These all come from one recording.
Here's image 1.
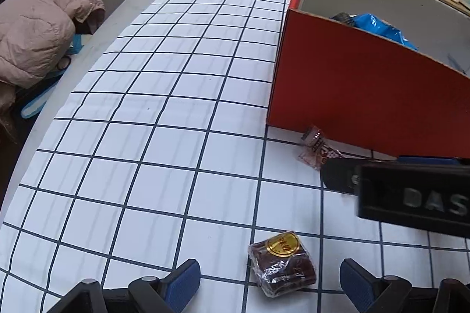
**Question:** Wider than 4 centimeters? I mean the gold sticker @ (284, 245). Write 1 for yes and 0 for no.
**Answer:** 0

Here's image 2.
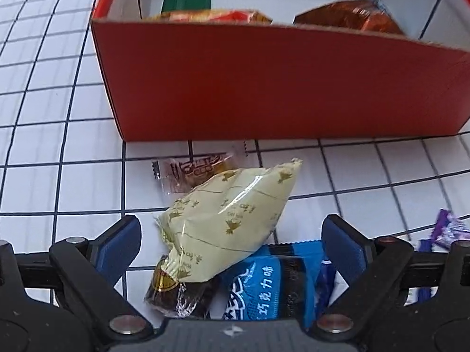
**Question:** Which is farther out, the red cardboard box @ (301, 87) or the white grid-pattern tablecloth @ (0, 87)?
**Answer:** It's the white grid-pattern tablecloth.

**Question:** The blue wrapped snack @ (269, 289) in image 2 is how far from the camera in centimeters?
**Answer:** Close to 16.0 centimeters.

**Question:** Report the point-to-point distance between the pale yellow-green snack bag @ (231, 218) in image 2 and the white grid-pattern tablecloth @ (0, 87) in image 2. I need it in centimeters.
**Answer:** It's about 25.5 centimeters.

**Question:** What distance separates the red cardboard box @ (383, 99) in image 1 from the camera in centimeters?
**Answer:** Around 17.9 centimeters.

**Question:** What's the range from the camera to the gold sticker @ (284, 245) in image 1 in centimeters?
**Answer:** The camera is 15.3 centimeters from the gold sticker @ (284, 245) in image 1.

